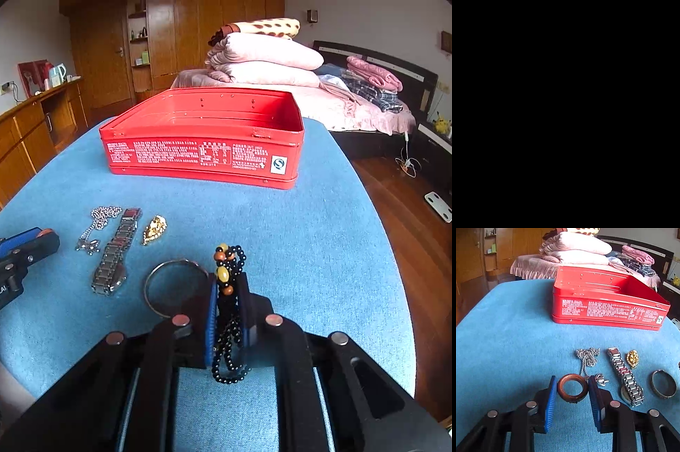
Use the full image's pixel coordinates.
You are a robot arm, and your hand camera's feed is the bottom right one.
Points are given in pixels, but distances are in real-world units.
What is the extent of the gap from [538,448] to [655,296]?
0.36 m

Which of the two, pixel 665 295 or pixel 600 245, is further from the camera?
pixel 665 295

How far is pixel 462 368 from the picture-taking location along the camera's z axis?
14.5 centimetres

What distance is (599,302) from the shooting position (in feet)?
0.69

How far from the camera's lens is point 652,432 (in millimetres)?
43

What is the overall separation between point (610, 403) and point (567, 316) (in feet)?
0.59

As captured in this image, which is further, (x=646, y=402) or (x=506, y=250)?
(x=506, y=250)

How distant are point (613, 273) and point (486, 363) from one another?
0.42m

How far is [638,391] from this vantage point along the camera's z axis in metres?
0.13

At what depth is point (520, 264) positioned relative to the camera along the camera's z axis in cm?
163.4

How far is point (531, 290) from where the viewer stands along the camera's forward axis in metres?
0.36

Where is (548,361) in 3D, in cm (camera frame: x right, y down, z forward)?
(-2.6, 2.8, 17.2)

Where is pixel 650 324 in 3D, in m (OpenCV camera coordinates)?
(0.172, -0.034, 0.238)

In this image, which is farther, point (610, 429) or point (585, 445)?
point (585, 445)

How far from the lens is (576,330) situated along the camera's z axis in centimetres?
22.4

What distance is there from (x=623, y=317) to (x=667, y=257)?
249.0 centimetres

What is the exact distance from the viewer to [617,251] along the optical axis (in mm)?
2237
